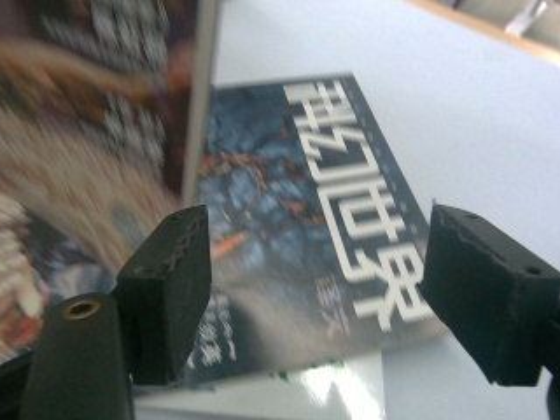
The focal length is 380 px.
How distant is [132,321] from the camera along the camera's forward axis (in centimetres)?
7.1

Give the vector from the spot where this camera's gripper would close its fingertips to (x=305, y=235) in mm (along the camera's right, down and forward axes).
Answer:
(3, 5, 85)

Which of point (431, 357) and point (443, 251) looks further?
point (431, 357)

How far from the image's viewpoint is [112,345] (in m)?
0.06

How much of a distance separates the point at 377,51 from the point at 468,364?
25.8 centimetres

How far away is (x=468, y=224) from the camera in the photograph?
0.09 metres

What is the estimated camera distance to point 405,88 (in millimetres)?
303

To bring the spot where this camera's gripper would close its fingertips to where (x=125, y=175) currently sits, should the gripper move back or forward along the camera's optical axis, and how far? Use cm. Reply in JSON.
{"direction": "forward", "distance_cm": 3.0}

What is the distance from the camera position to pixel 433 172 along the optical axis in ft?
0.84

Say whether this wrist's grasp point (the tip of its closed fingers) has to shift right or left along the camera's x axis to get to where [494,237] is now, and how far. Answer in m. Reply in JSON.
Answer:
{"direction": "right", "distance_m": 0.037}

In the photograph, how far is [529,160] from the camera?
0.27m

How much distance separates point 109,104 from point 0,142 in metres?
0.09

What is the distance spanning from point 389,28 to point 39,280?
1.116ft

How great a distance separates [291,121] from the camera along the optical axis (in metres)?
0.24

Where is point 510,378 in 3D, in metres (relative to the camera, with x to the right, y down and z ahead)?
(0.045, 0.033, 0.073)

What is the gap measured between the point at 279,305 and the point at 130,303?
11.2cm

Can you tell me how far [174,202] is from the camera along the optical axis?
0.451 feet

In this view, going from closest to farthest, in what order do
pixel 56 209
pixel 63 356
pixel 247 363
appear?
1. pixel 63 356
2. pixel 247 363
3. pixel 56 209

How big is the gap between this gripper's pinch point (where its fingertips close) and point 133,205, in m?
0.08

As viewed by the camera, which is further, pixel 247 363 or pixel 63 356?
pixel 247 363

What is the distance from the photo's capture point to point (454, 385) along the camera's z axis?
7.25 inches

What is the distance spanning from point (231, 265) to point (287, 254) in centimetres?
2.8

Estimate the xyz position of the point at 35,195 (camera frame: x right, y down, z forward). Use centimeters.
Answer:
(-11.9, -0.7, 18.7)

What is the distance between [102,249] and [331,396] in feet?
0.41

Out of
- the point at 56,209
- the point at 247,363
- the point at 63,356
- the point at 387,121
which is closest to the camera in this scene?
the point at 63,356

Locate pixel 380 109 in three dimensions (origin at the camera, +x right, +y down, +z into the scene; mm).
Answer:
(77, -77, 289)

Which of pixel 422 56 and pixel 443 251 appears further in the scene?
pixel 422 56
